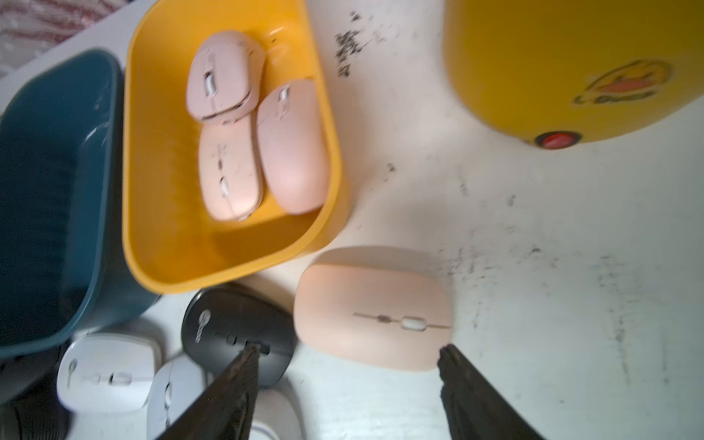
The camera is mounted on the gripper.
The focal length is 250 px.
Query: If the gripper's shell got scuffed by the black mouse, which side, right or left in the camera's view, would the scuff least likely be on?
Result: right
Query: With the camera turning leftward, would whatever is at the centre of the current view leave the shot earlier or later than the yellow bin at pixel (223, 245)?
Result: earlier
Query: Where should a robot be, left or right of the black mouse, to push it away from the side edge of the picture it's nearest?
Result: left
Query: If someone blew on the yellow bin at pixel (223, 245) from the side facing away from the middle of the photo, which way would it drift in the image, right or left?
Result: right
